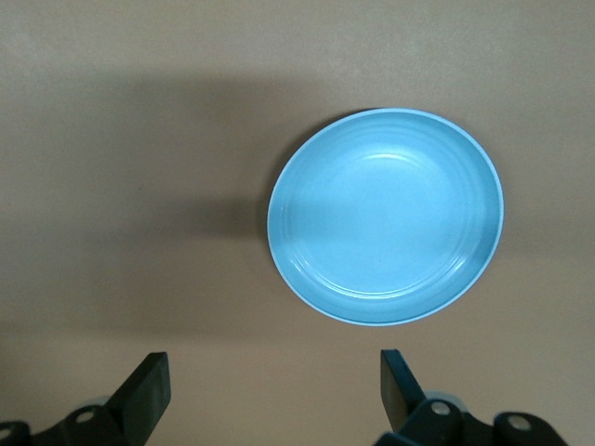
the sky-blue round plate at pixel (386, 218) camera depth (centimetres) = 32.2
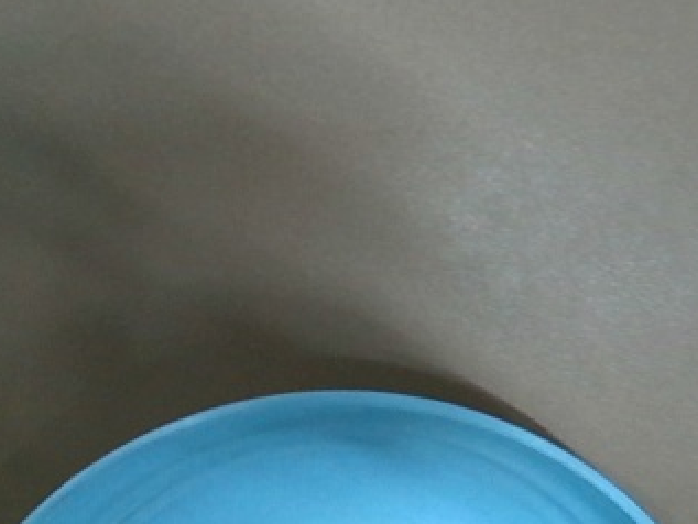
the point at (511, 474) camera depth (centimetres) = 20.8
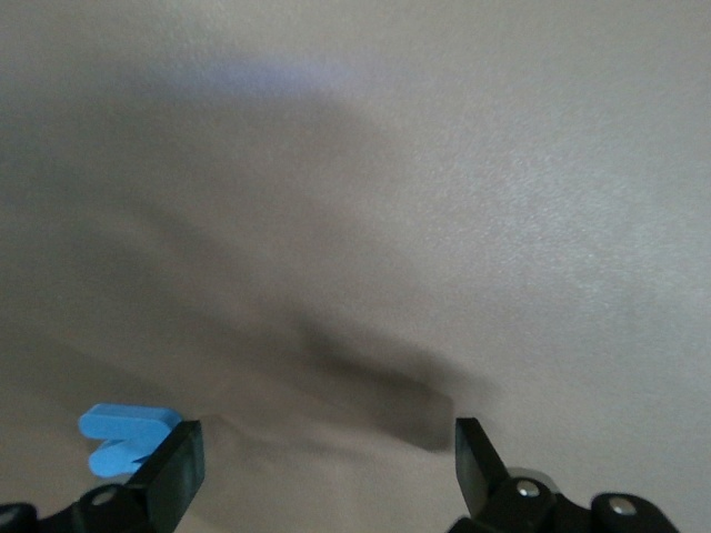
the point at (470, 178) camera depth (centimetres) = 13.5
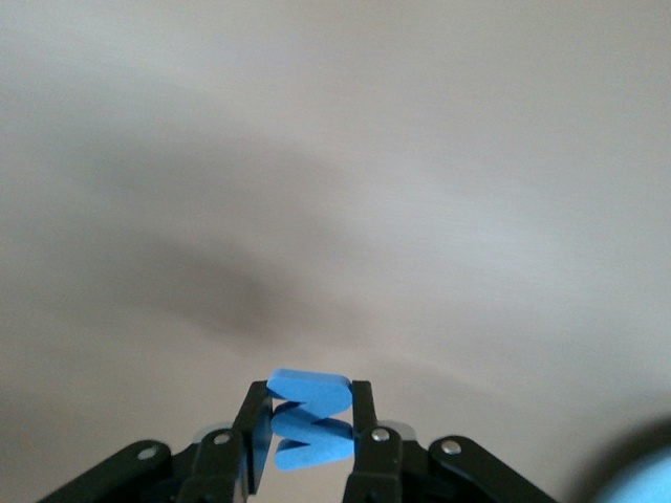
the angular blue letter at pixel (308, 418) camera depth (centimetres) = 15.0
